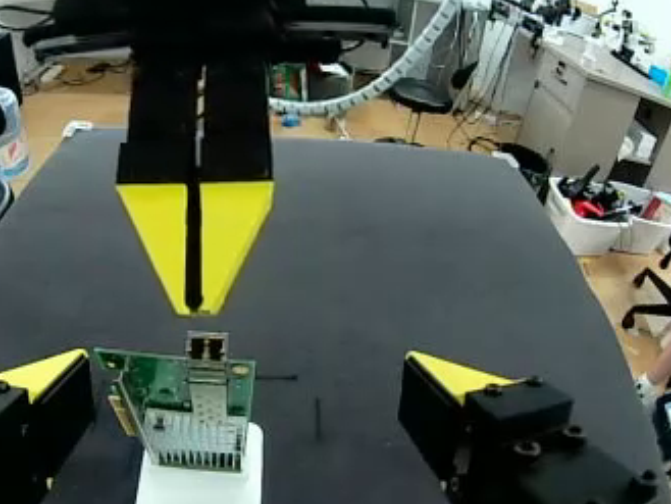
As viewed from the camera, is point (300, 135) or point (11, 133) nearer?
point (11, 133)

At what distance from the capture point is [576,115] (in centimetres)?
159.3

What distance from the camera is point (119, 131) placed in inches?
21.13

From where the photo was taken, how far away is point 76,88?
2.24m

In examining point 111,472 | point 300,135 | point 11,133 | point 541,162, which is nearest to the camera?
point 111,472

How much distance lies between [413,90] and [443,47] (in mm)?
852

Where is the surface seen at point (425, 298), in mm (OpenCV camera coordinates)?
(88, 46, 411)

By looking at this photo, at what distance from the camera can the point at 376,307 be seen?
39.5 cm

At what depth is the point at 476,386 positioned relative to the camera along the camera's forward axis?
94 mm

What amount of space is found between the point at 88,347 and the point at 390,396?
0.805ft

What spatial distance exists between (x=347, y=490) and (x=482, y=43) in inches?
102.40

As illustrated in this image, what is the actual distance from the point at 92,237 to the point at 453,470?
0.41 meters

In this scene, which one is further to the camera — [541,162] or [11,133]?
[541,162]

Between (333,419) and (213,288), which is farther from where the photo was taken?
(333,419)

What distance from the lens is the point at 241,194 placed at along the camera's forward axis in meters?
0.12

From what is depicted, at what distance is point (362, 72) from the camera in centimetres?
277.1

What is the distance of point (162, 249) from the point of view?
113mm

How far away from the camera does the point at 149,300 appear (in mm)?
350

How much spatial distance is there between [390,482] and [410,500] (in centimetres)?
2.1

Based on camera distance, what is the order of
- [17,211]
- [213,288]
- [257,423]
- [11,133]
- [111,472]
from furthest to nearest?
[11,133]
[17,211]
[257,423]
[111,472]
[213,288]

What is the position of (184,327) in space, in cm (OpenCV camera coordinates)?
(-12.3, 6.5, 34.0)

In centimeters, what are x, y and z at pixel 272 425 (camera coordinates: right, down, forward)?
(-4.1, 12.7, 29.4)

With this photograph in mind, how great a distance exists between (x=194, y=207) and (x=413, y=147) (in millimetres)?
542
